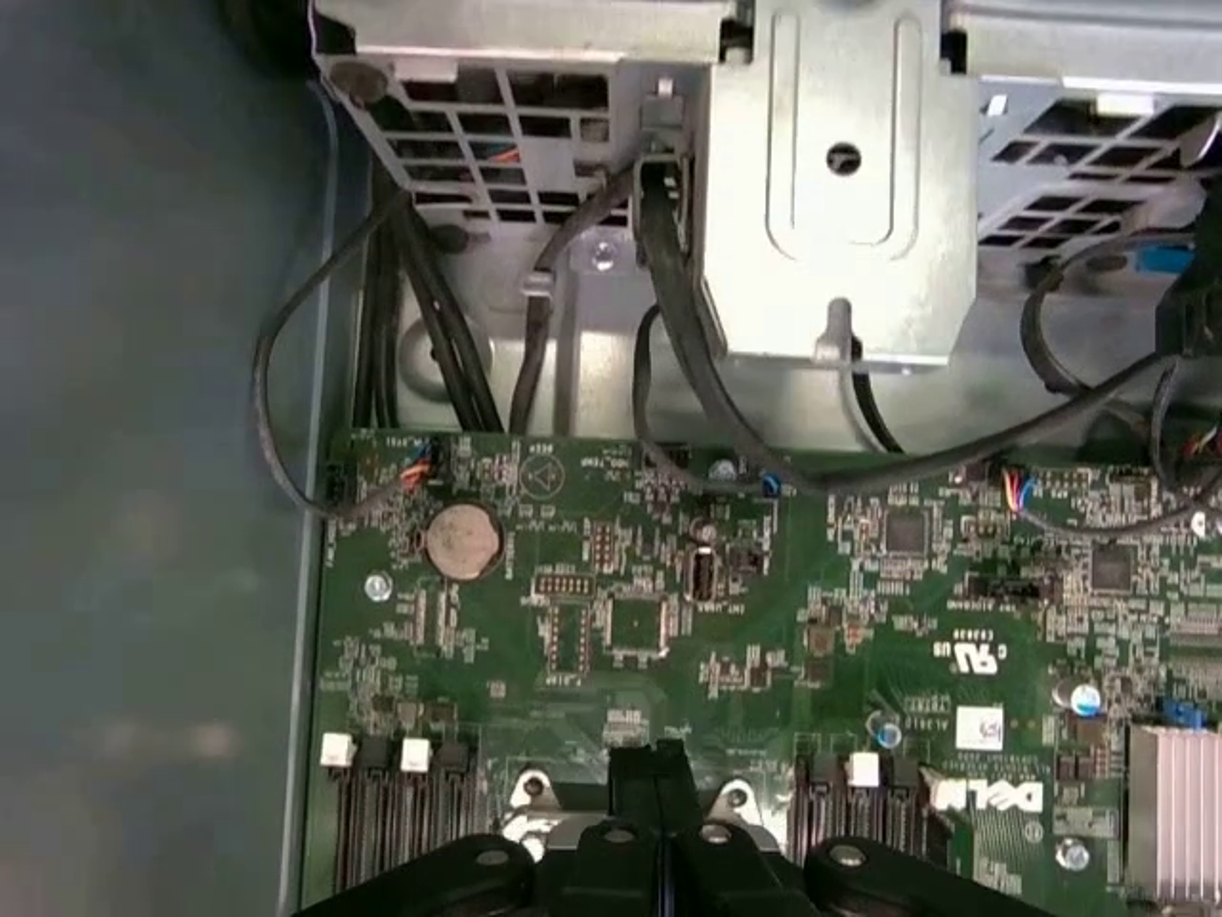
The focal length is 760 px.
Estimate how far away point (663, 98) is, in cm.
14.8
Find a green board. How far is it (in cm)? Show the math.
Pixel: (913, 610)
Opposite edges: (323, 591), (1156, 712)
Size in pixels = √((1156 − 323)² + (712 − 591)²) = 842 px
Physical size ≈ 23.4 cm
Depth = focal length × physical size / size in pixels = 760 × 23.4 / 842 = 21.1 cm
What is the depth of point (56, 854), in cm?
11.6
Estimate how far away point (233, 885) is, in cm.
17.4
